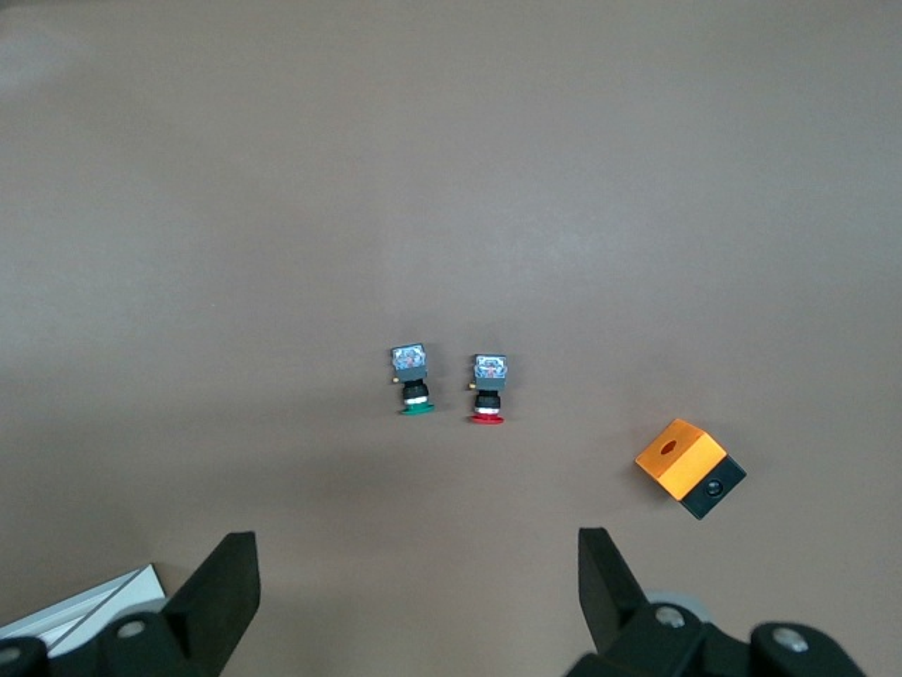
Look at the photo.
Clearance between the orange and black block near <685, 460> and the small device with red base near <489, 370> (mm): 160 mm
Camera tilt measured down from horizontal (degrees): 86 deg
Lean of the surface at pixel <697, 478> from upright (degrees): 90 deg
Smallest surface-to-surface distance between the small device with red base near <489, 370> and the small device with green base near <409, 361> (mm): 44 mm
